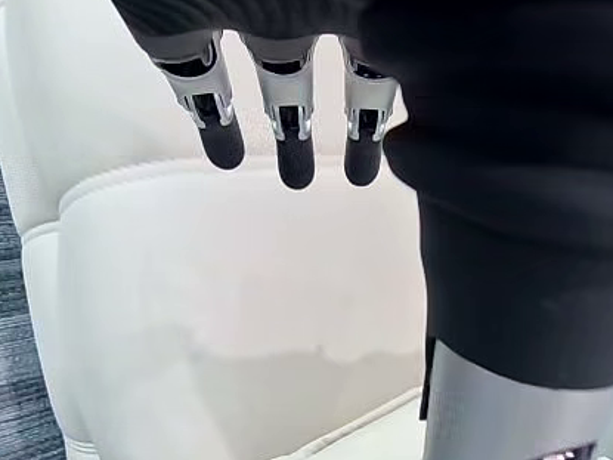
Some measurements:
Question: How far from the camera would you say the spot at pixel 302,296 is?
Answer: 26.2 centimetres.

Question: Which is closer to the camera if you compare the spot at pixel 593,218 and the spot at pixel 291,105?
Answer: It's the spot at pixel 593,218.

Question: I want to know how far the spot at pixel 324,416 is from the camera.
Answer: Roughly 25.6 centimetres from the viewpoint.

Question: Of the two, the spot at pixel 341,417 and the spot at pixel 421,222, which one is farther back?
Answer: The spot at pixel 341,417 is further.

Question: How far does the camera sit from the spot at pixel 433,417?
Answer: Somewhere near 6.6 centimetres.

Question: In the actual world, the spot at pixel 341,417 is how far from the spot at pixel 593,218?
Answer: About 24.3 centimetres apart.

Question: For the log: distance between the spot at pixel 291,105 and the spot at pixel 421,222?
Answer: They're about 10.4 centimetres apart.

